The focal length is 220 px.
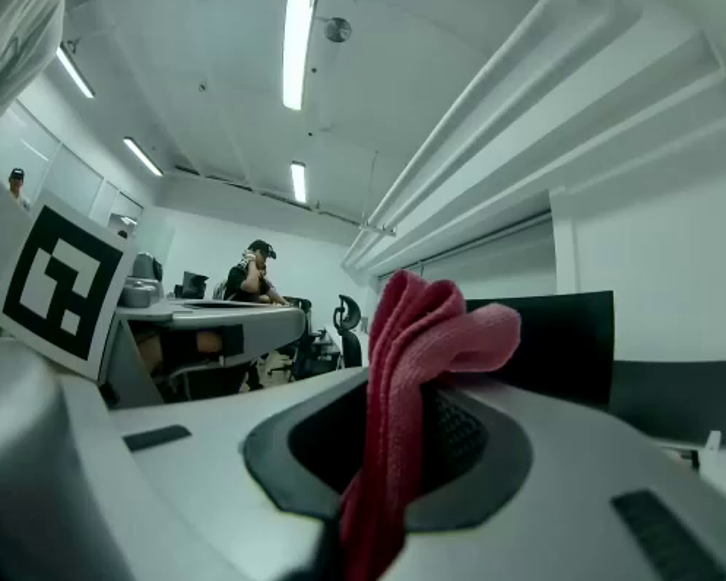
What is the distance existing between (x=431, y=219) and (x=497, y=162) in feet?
2.848

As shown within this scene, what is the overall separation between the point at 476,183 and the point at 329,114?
6.757 feet

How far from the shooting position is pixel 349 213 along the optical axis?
182.25 inches

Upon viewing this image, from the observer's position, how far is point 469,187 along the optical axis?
1267 mm

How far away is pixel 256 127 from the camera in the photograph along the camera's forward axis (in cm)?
256.2

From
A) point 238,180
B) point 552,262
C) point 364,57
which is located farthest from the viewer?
point 238,180

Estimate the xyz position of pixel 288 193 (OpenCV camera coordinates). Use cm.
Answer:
(-165.5, -205.2, 441.0)

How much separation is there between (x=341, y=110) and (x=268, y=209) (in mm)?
3167

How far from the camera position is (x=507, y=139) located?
909 millimetres

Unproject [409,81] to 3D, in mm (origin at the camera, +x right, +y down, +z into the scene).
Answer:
(381, -1946, 1481)

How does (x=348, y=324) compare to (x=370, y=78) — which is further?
(x=370, y=78)

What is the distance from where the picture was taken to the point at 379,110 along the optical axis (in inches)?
75.69

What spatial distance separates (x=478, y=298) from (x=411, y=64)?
213.1 centimetres

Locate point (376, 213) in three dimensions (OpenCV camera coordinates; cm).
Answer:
(11.8, -73.8, 203.1)

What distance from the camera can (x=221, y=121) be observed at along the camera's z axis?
8.168ft

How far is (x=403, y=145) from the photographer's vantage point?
2339mm

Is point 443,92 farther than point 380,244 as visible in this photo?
No

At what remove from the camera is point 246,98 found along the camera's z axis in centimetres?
203.9

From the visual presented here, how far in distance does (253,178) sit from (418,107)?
3.742m

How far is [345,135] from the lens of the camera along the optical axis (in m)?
2.422

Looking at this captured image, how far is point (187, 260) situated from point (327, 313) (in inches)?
121.53

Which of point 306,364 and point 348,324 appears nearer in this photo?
point 348,324

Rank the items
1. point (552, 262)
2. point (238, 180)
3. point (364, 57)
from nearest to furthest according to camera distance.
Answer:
point (552, 262) → point (364, 57) → point (238, 180)
